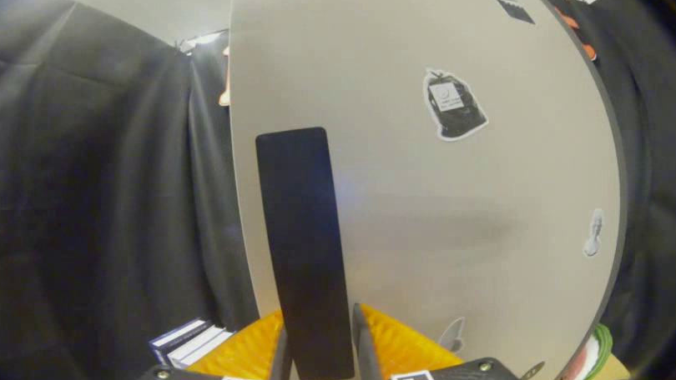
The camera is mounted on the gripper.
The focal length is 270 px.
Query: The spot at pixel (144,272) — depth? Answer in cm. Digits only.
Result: 55.2
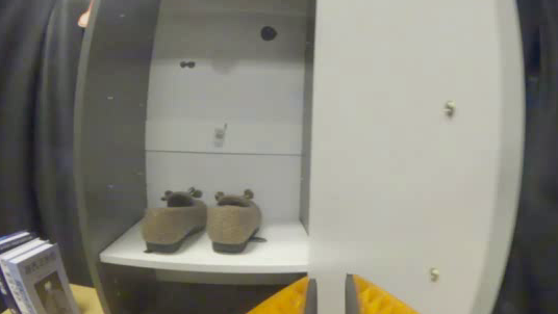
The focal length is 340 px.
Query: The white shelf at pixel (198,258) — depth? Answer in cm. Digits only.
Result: 48.1
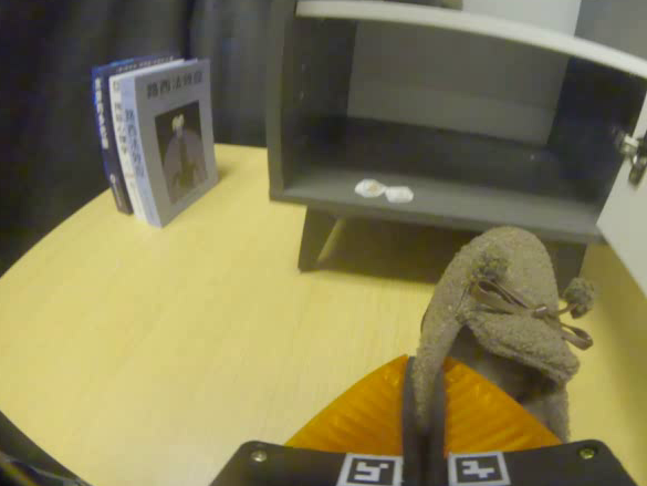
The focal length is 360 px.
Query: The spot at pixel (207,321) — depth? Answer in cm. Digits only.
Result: 40.8
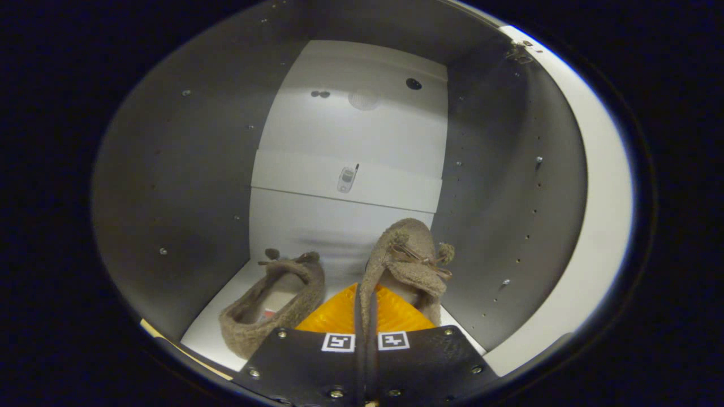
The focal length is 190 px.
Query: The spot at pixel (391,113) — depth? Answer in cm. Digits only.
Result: 30.2
